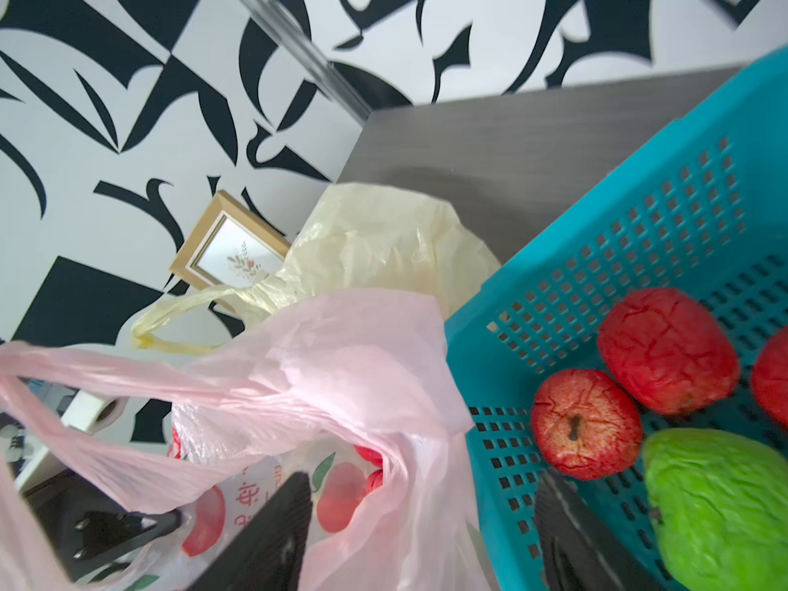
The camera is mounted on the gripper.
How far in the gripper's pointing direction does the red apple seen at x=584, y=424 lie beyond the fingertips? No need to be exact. It's 3 in.
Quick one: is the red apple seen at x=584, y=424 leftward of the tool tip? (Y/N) N
